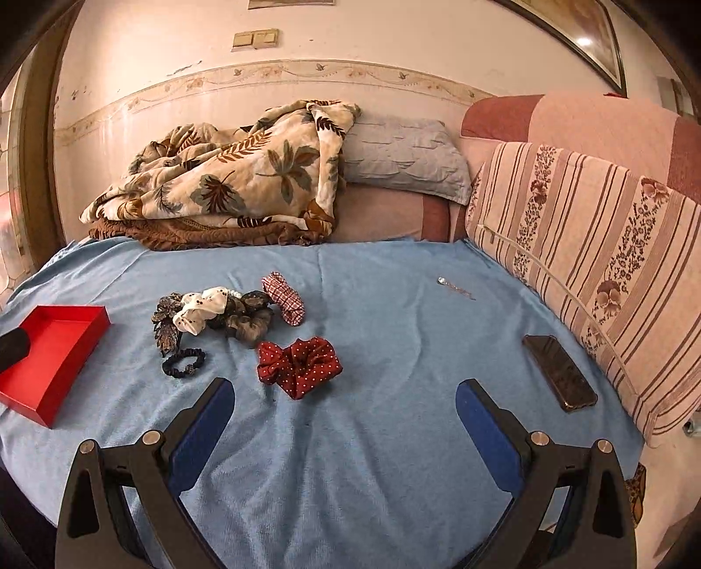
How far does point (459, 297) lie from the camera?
18.77 inches

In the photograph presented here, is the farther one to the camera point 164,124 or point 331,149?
point 164,124

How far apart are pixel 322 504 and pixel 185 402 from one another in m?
0.18

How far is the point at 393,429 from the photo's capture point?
0.805ft

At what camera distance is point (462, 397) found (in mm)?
101

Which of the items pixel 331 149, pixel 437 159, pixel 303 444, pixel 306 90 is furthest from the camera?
pixel 306 90

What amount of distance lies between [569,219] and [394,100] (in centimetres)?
74.1

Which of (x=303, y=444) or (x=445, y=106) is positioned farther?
(x=445, y=106)

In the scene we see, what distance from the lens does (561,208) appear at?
372 mm

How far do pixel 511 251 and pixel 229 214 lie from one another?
0.68 meters

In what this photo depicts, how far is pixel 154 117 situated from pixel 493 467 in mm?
1249

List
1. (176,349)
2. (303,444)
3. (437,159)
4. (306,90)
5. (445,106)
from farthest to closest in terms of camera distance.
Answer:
(445,106), (306,90), (437,159), (176,349), (303,444)

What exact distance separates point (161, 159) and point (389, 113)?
0.82 metres

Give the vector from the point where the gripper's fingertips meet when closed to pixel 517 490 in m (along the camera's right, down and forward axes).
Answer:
(0.048, 0.018, -0.079)

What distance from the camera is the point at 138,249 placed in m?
0.57

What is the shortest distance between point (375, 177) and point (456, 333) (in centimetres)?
44.9

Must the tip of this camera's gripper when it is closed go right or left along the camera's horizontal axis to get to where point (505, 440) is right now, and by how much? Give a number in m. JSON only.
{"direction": "right", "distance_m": 0.048}

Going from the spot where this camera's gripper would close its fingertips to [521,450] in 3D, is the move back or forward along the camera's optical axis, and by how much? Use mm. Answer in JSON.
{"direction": "back", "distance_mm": 72}

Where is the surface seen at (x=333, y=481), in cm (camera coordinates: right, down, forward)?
(-1.1, 15.5, 19.4)

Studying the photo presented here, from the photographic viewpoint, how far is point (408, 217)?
2.327 ft

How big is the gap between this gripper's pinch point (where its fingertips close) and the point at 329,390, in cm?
17.0

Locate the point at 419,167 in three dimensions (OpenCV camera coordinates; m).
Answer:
(0.191, -0.352, 0.623)

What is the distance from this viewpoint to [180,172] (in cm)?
57.3

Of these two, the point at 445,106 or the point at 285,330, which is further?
the point at 445,106

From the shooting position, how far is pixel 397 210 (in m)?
0.70

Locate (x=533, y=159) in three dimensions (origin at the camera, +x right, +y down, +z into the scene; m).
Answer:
(0.416, -0.317, 0.424)

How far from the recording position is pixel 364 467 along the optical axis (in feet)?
0.68
